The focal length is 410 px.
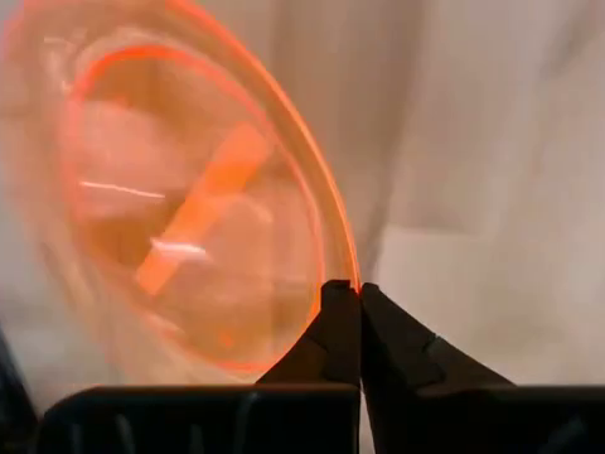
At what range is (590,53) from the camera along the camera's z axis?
120mm

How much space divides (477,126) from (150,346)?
179mm

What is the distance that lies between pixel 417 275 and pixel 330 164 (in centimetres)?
6.0

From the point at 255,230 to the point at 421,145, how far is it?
0.072m

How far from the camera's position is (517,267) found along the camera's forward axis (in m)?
0.160

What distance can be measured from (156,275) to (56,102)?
78 mm

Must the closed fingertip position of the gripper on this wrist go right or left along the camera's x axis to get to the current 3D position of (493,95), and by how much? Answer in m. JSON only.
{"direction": "right", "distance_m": 0.046}

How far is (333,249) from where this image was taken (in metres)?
0.165

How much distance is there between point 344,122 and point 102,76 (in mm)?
87

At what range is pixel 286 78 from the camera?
13.8 cm

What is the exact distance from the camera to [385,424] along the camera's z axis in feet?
0.240

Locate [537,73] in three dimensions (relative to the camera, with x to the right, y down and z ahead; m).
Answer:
(0.075, -0.049, 0.125)

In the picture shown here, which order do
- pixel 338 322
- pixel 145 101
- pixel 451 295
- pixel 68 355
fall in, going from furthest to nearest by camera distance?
pixel 68 355 → pixel 451 295 → pixel 145 101 → pixel 338 322

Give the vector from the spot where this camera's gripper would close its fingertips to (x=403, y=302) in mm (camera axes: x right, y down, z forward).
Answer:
(28, 14, 68)

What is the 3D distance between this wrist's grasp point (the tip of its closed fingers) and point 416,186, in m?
0.060

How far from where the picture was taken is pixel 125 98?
0.492ft

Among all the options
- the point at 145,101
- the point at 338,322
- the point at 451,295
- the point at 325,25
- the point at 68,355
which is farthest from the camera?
the point at 68,355

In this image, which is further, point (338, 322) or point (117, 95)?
point (117, 95)

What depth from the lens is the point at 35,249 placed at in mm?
191

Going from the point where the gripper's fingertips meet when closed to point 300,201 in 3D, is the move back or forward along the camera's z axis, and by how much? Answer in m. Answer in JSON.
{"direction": "forward", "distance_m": 0.049}

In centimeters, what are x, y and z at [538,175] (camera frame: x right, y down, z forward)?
(8.5, -1.8, 14.1)

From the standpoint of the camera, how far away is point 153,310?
19.5cm

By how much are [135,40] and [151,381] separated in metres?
0.167

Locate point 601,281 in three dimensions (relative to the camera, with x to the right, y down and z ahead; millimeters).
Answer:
(121, 22, 157)

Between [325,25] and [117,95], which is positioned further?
[117,95]

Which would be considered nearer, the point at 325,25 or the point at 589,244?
the point at 325,25

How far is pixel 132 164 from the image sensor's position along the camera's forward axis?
162 millimetres
